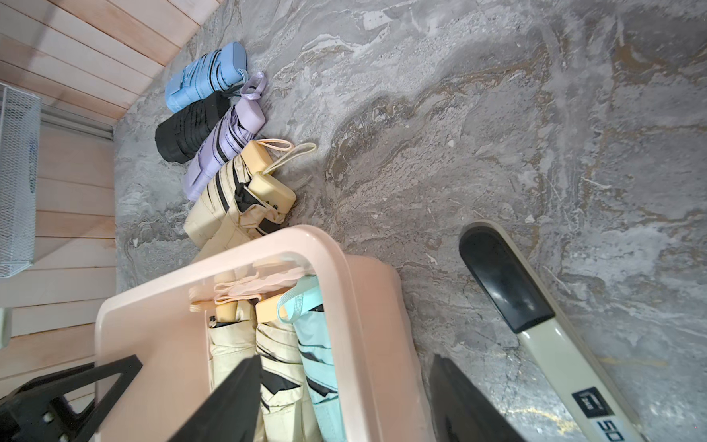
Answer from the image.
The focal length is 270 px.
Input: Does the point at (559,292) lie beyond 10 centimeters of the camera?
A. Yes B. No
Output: A
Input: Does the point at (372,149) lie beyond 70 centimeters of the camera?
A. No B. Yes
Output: A
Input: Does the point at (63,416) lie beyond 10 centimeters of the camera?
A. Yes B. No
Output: A
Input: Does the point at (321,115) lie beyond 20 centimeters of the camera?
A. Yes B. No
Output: A
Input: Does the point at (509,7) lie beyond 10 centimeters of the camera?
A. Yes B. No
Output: A
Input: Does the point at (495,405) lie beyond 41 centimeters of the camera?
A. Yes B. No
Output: B
